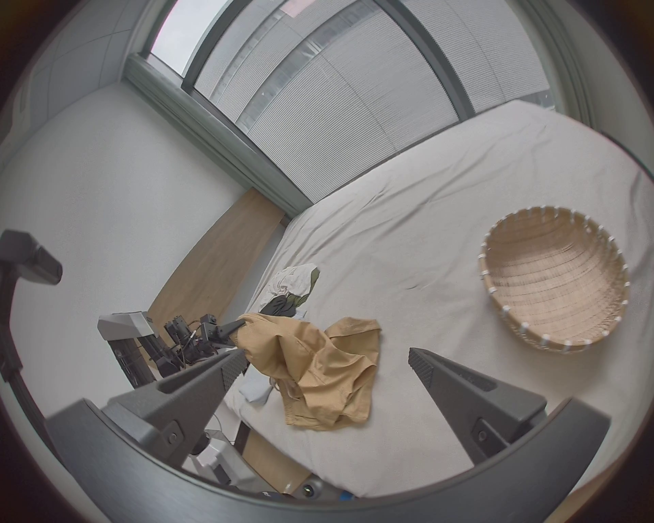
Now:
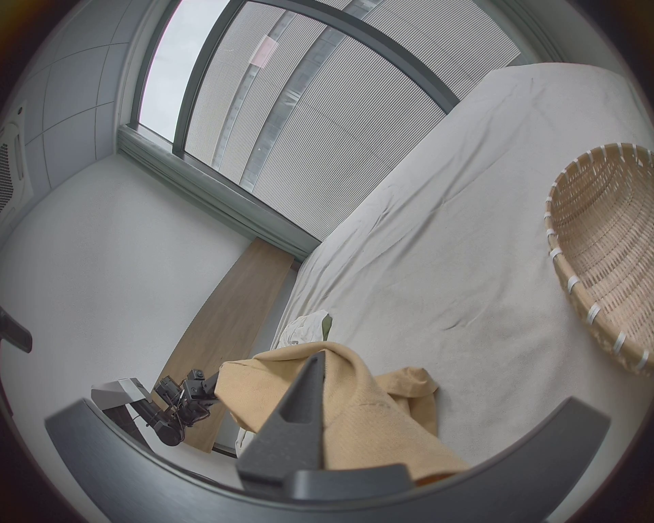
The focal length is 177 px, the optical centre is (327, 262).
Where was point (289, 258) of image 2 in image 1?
[280, 213]
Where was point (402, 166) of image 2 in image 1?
[406, 156]
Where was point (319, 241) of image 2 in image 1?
[311, 202]
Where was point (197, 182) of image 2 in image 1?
[202, 122]
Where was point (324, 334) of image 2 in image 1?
[311, 283]
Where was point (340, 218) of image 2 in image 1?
[336, 185]
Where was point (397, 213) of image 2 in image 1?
[390, 197]
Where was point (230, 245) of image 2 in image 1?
[224, 190]
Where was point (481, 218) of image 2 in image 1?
[451, 222]
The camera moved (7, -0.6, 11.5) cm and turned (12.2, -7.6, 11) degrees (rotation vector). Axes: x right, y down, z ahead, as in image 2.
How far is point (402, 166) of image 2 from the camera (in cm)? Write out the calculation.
In image 1: (406, 156)
Lens distortion: too large to triangulate
Depth ≈ 80.9 cm
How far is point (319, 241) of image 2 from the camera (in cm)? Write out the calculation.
In image 1: (311, 202)
Lens distortion: small
With the camera's turn undone = (311, 202) rotated by (-12.2, 7.6, -11) degrees = (328, 244)
Parallax in x = 328 − 319 = 9 px, too small to triangulate
Depth ≈ 149.1 cm
